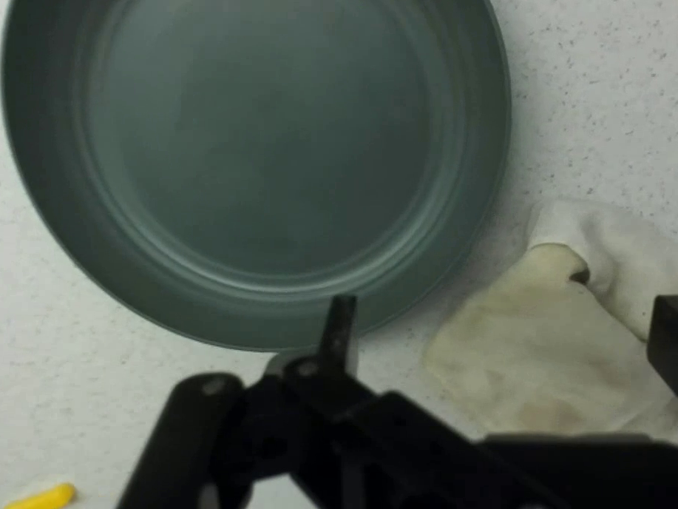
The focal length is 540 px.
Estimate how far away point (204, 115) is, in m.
0.30
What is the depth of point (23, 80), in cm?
27.7
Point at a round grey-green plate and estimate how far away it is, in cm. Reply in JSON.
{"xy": [257, 118], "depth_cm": 29.8}
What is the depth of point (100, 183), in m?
0.31
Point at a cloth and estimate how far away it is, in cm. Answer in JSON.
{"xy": [537, 356], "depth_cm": 32.4}
